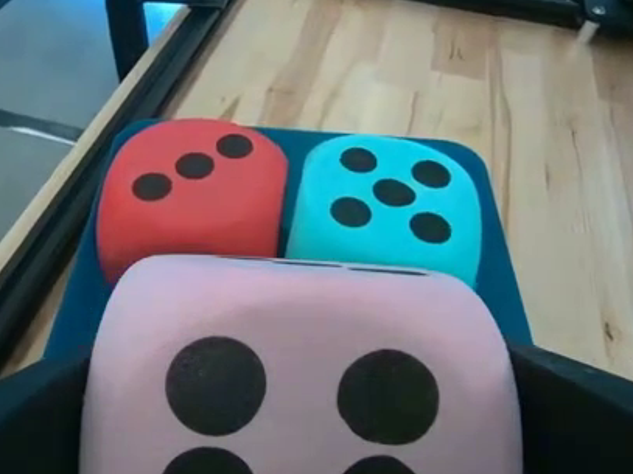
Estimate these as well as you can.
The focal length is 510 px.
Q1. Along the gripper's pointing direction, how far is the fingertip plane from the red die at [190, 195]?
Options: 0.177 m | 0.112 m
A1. 0.112 m

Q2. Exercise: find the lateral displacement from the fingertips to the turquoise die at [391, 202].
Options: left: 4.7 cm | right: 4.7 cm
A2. right: 4.7 cm

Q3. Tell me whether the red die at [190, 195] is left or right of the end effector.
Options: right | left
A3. left

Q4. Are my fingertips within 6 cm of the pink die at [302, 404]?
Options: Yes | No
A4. Yes

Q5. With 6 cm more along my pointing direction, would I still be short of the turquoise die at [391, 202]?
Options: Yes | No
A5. Yes

